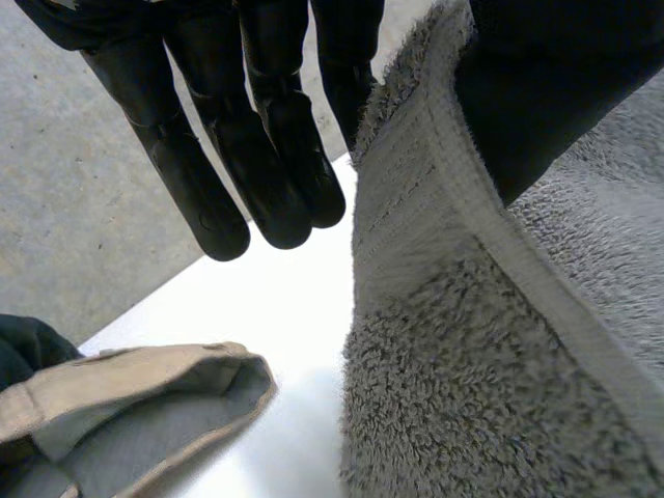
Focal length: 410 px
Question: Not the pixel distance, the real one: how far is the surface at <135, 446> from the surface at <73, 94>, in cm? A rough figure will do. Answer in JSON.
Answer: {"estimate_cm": 50}

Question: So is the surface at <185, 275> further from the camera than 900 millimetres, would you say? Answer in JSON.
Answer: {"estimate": false}

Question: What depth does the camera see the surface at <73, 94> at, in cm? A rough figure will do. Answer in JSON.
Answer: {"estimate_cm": 54}

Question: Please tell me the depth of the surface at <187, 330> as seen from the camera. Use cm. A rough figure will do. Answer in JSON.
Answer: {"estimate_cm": 44}

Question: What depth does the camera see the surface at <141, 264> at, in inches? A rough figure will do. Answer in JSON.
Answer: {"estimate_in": 24}

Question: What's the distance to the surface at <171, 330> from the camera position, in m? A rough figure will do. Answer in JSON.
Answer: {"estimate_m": 0.47}

